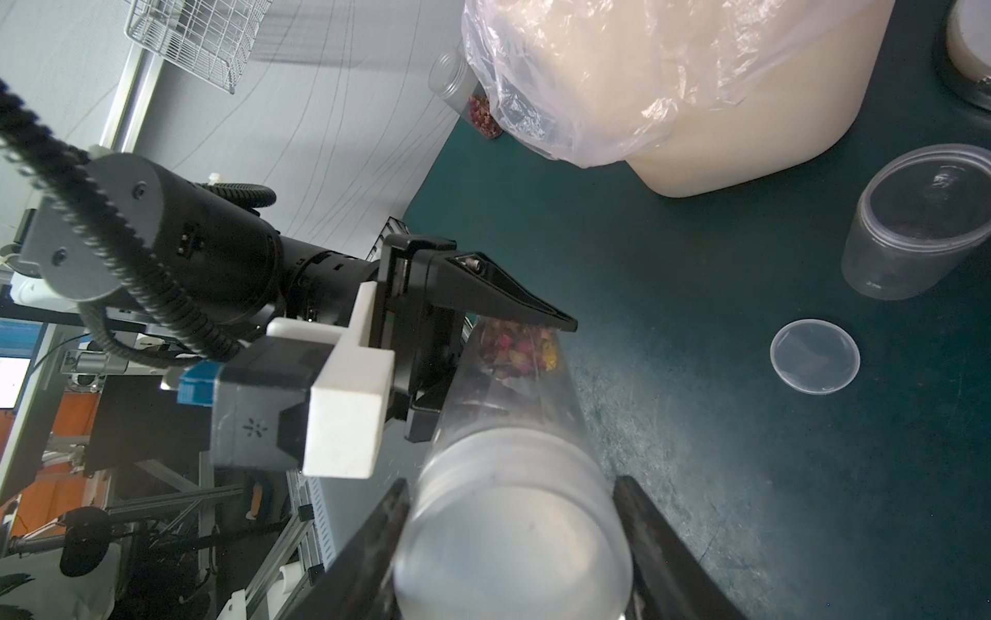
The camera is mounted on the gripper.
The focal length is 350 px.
Suppose the loose lid at (815,354) got nudged directly away from the round lid at (509,558). Would it move to the right or left in the image?
[1] left
[2] right
[2] right
If a detector's box slid from the round lid at (509,558) onto the loose lid at (815,354) by mistake, did it slide right or left?
[1] right
[2] left
[1] right
In a top-to-bottom list of what's in the photo, would the round lid at (509,558) be placed ahead of the open jar at (918,227)?
[1] yes
[2] no
[2] no
To extend this photo's scene beyond the gripper, continuing away from the open jar at (918,227), should I add canvas on the left or right edge?
[1] right
[2] left
[2] left
